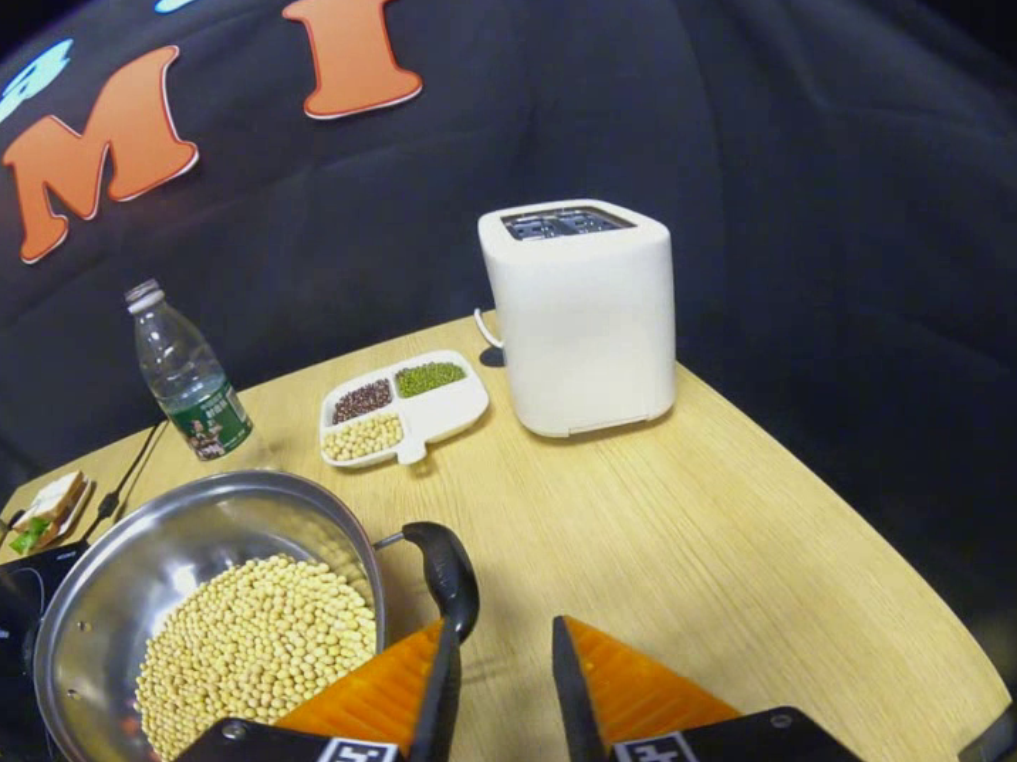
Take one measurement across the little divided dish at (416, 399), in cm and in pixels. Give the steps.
True span ~ 15.7 cm
Opposite edges: (318, 443), (482, 385)
Span in the image = sqrt((482 - 318)**2 + (443 - 385)**2) = 174 px
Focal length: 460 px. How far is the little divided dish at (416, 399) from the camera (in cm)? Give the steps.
Depth = focal length * true span / span in the image = 460 * 15.7 / 174 = 41.5 cm
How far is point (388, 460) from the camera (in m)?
0.363
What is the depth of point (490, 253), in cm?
27.8
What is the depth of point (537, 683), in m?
0.187
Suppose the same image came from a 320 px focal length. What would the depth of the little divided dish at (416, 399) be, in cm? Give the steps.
Depth = focal length * true span / span in the image = 320 * 15.7 / 174 = 28.9 cm
